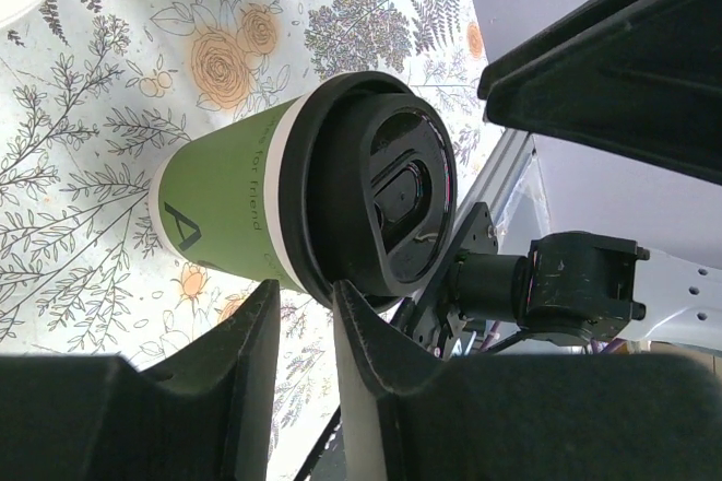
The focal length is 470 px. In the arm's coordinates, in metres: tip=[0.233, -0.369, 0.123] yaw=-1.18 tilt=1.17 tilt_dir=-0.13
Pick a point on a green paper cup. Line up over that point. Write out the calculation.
Green paper cup: pixel (236, 196)
Spot straight below the gripper: (307, 282)
Offset right in the picture ~ -0.006 m
Offset up in the picture ~ 0.030 m
Picture right, in the arm's axes = (cos(yaw), sin(yaw)) = (cos(-1.18), sin(-1.18)) = (0.381, -0.925)
Picture up, in the arm's axes = (-sin(yaw), cos(yaw)) = (0.925, 0.381)
Move = offset right * picture right + offset up * picture up = -0.006 * (0.381, -0.925) + 0.030 * (0.925, 0.381) = (0.025, 0.017) m
Target = tip + move = (0.233, -0.369) + (0.025, 0.017) = (0.258, -0.352) m
Distance to move = sqrt(0.025**2 + 0.017**2) = 0.030 m
Lined up before the move (within 0.02 m)? 0.030 >= 0.02, so no
